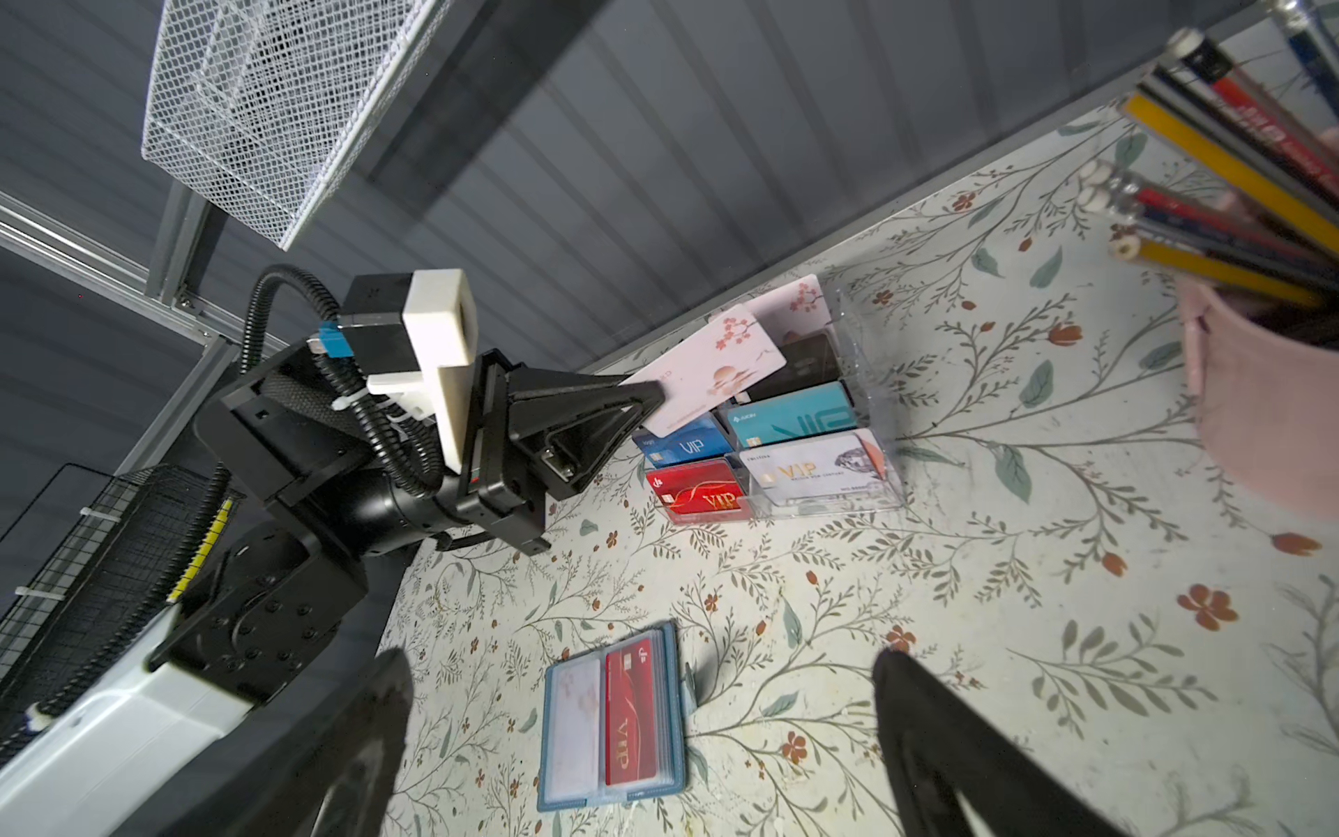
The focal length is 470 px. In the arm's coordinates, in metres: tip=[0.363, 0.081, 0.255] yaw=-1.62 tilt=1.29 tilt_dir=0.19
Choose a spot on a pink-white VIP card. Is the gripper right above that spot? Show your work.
Pink-white VIP card: at (727, 356)
Going straight down, the gripper lands at: (955, 782)
Error right in the image ≈ -0.004 m
Error up in the image ≈ 0.155 m
Image right, in the arm's axes = (cos(yaw), sin(yaw)) = (cos(-1.62), sin(-1.62)) = (-0.049, -0.999)
Image up, in the arm's axes = (-sin(yaw), cos(yaw)) = (0.999, -0.049)
Move = error right * image right + error up * image up = -0.004 * (-0.049, -0.999) + 0.155 * (0.999, -0.049) = (0.155, -0.004) m
Target = tip + move = (0.363, 0.081) + (0.155, -0.004) = (0.518, 0.077) m
Length of the move = sqrt(0.155^2 + (-0.004)^2) = 0.155 m
Lined up (within 0.02 m)? 0.155 >= 0.02, so no
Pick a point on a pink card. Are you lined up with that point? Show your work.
Pink card: at (792, 315)
Going straight down, the gripper lands at: (955, 782)
Error right in the image ≈ 0.020 m (measured parallel to the ground, though from here the point appears left of the landing spot)
Error up in the image ≈ 0.231 m
Image right, in the arm's axes = (cos(yaw), sin(yaw)) = (cos(-1.62), sin(-1.62)) = (-0.049, -0.999)
Image up, in the arm's axes = (-sin(yaw), cos(yaw)) = (0.999, -0.049)
Move = error right * image right + error up * image up = 0.020 * (-0.049, -0.999) + 0.231 * (0.999, -0.049) = (0.230, -0.031) m
Target = tip + move = (0.363, 0.081) + (0.230, -0.031) = (0.593, 0.050) m
Length of the move = sqrt(0.230^2 + (-0.031)^2) = 0.232 m
Lined up (within 0.02 m)? 0.232 >= 0.02, so no
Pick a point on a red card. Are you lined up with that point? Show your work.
Red card: at (630, 667)
Going straight down, the gripper lands at: (955, 782)
Error right in the image ≈ -0.206 m
Error up in the image ≈ 0.084 m
Image right, in the arm's axes = (cos(yaw), sin(yaw)) = (cos(-1.62), sin(-1.62)) = (-0.049, -0.999)
Image up, in the arm's axes = (-sin(yaw), cos(yaw)) = (0.999, -0.049)
Move = error right * image right + error up * image up = -0.206 * (-0.049, -0.999) + 0.084 * (0.999, -0.049) = (0.094, 0.202) m
Target = tip + move = (0.363, 0.081) + (0.094, 0.202) = (0.457, 0.283) m
Length of the move = sqrt(0.094^2 + 0.202^2) = 0.223 m
Lined up (within 0.02 m)? 0.223 >= 0.02, so no
